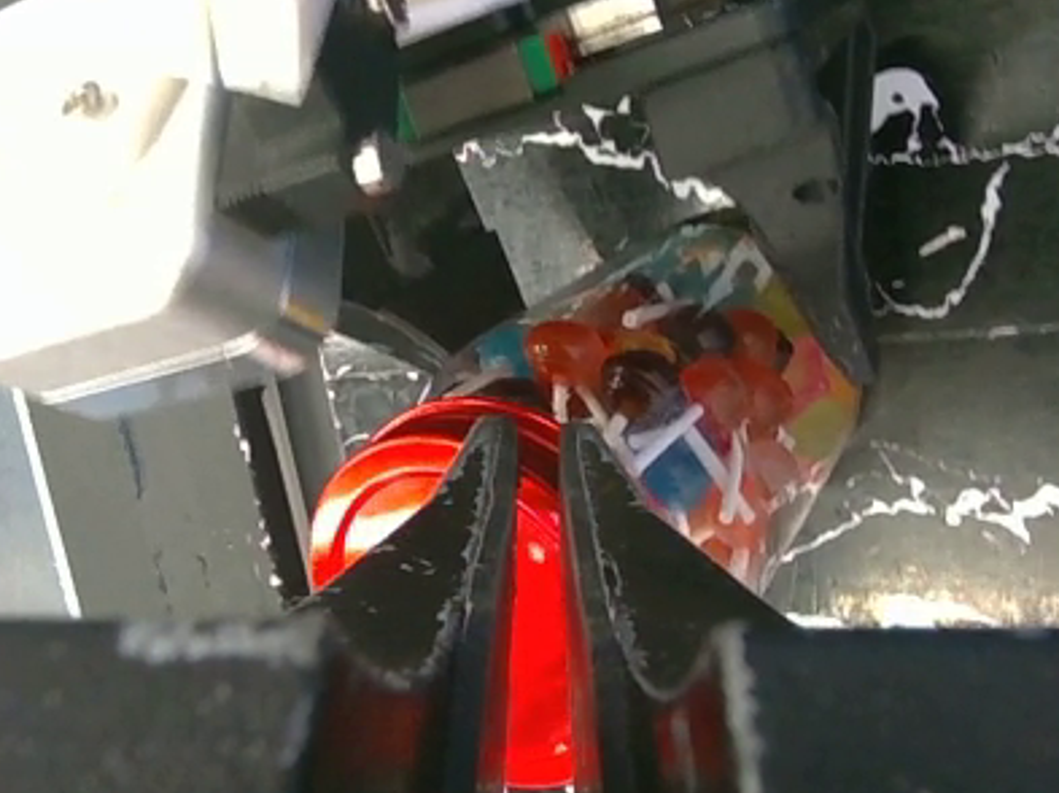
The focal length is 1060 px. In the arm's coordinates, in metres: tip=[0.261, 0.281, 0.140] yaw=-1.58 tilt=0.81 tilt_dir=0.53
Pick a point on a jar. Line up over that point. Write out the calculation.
Jar: pixel (680, 349)
Going straight down, the gripper lands at: (686, 354)
Error right in the picture: about -0.002 m
Error up in the picture: about 0.000 m
Picture right, in the arm's axes = (cos(yaw), sin(yaw)) = (cos(-1.58), sin(-1.58)) = (-0.009, -1.000)
Picture up, in the arm's axes = (-sin(yaw), cos(yaw)) = (1.000, -0.009)
Move = error right * picture right + error up * picture up = -0.002 * (-0.009, -1.000) + 0.000 * (1.000, -0.009) = (0.000, 0.002) m
New position = tip + move = (0.261, 0.281) + (0.000, 0.002) = (0.261, 0.283) m
Length of the move = sqrt(0.000^2 + 0.002^2) = 0.002 m
Lined up before the move (within 0.02 m)? 0.002 < 0.02, so yes
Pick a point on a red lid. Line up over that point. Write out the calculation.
Red lid: pixel (392, 476)
Going straight down, the gripper lands at: (686, 354)
Error right in the picture: about -0.029 m
Error up in the picture: about -0.011 m
Picture right, in the arm's axes = (cos(yaw), sin(yaw)) = (cos(-1.58), sin(-1.58)) = (-0.009, -1.000)
Picture up, in the arm's axes = (-sin(yaw), cos(yaw)) = (1.000, -0.009)
Move = error right * picture right + error up * picture up = -0.029 * (-0.009, -1.000) + (-0.011) * (1.000, -0.009) = (-0.011, 0.029) m
New position = tip + move = (0.261, 0.281) + (-0.011, 0.029) = (0.250, 0.310) m
Length of the move = sqrt((-0.011)^2 + 0.029^2) = 0.031 m
Lined up before the move (within 0.02 m)? 0.031 >= 0.02, so no
